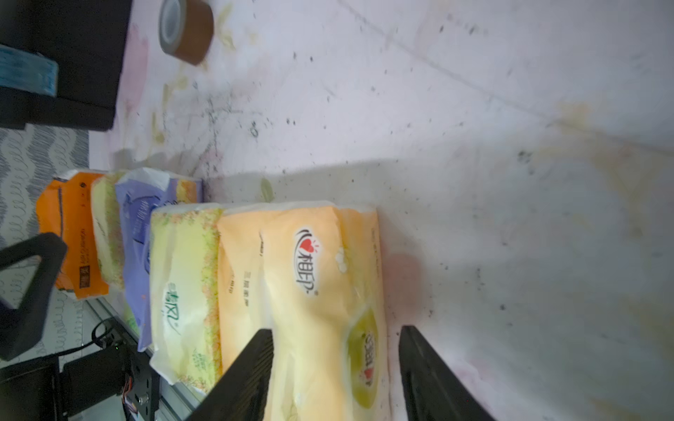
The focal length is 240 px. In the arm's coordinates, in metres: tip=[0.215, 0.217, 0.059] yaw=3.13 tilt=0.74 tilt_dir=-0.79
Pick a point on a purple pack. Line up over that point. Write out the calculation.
Purple pack: at (148, 189)
Going straight down, the gripper lands at: (338, 337)
Gap right in the image ≈ -0.214 m
Gap up in the image ≈ 0.068 m
Image right, in the arm's axes = (cos(yaw), sin(yaw)) = (cos(3.13), sin(3.13)) = (-1.000, 0.012)
Image up, in the arm's axes = (-sin(yaw), cos(yaw)) = (-0.012, -1.000)
Move = gap right × image right + gap up × image up = -0.214 × (-1.000, 0.012) + 0.068 × (-0.012, -1.000) = (0.213, -0.071) m
Goal = tip + move = (0.215, 0.217) + (0.213, -0.071) = (0.428, 0.146) m
Length of the move = √(0.213² + (-0.071)²) = 0.225 m
Lined up before moving (within 0.02 m)? 0.225 ≥ 0.02, so no
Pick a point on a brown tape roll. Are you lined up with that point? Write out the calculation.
Brown tape roll: at (186, 16)
Going straight down, the gripper lands at: (338, 337)
Gap right in the image ≈ -0.168 m
Gap up in the image ≈ 0.208 m
Image right, in the arm's axes = (cos(yaw), sin(yaw)) = (cos(3.13), sin(3.13)) = (-1.000, 0.012)
Image up, in the arm's axes = (-sin(yaw), cos(yaw)) = (-0.012, -1.000)
Move = gap right × image right + gap up × image up = -0.168 × (-1.000, 0.012) + 0.208 × (-0.012, -1.000) = (0.166, -0.210) m
Goal = tip + move = (0.215, 0.217) + (0.166, -0.210) = (0.381, 0.007) m
Length of the move = √(0.166² + (-0.210)²) = 0.268 m
Lined up (within 0.02 m)? 0.268 ≥ 0.02, so no
